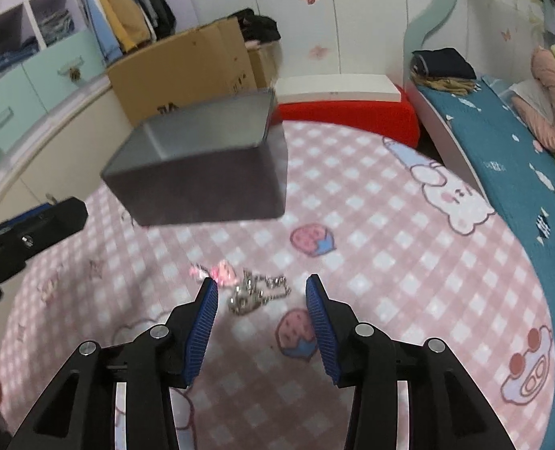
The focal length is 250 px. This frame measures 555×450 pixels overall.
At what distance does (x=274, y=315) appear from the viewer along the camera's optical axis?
0.477ft

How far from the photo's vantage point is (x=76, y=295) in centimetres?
17.6

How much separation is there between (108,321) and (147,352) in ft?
0.457

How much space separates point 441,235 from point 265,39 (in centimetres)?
121.0

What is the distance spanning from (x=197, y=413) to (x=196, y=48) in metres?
0.807

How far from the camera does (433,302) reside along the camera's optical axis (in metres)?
0.129

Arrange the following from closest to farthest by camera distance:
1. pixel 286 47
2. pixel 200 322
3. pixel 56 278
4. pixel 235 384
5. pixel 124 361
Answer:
pixel 124 361 < pixel 200 322 < pixel 235 384 < pixel 56 278 < pixel 286 47

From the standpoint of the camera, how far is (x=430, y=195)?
18.0 cm

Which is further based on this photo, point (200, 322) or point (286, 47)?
point (286, 47)

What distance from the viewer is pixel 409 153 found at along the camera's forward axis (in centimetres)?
21.6

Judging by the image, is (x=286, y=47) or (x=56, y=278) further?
(x=286, y=47)

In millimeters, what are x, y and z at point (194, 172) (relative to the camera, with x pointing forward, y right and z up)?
(158, -56, 36)

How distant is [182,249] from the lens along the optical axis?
0.190 meters

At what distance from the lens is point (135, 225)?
22.0 centimetres

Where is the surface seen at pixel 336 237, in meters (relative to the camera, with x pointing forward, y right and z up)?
(0.173, 0.042, -0.009)

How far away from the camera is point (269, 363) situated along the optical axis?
12.7 cm

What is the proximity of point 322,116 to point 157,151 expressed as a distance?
3.337ft
